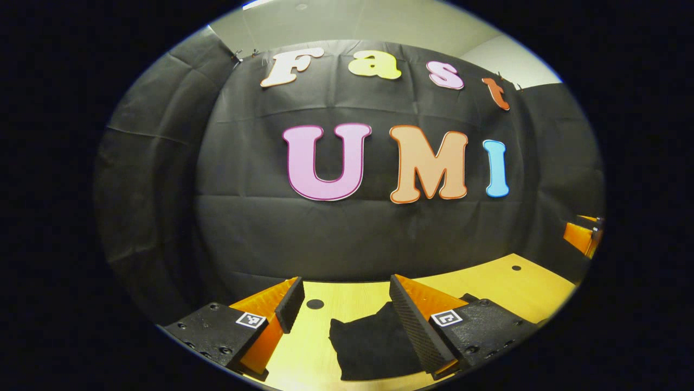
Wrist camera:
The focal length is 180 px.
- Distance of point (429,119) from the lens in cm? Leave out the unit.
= 54
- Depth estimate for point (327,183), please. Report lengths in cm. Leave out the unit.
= 58
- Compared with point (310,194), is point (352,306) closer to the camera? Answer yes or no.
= yes
